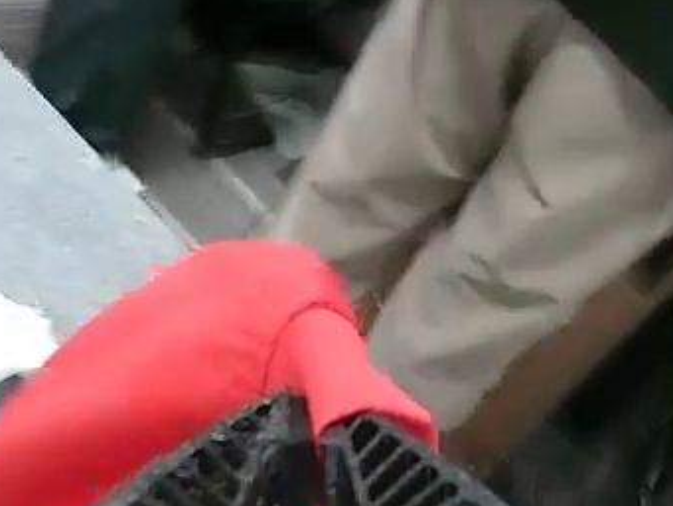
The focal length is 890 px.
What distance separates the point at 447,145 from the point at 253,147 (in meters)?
0.992

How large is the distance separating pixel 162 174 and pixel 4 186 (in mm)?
966

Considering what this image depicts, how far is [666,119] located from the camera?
24.15 inches

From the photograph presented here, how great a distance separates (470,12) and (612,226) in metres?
0.191

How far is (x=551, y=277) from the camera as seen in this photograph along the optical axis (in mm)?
698

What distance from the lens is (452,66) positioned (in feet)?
2.241

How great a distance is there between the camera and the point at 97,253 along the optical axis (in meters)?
0.557

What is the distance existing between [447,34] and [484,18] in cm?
3.3

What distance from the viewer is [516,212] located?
0.683 metres

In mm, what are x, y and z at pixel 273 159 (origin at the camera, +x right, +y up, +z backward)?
(-117, 174, -1669)

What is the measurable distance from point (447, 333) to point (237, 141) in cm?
99.0

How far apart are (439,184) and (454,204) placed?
0.030 metres

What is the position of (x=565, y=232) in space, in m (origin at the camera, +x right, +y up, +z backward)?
(0.173, 0.016, -0.672)

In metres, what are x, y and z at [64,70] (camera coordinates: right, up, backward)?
(-0.408, 0.274, -1.368)

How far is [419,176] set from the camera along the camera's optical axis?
735mm

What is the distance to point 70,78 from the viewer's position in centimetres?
137.0

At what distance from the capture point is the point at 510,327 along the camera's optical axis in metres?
0.730

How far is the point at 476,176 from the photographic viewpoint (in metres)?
0.737
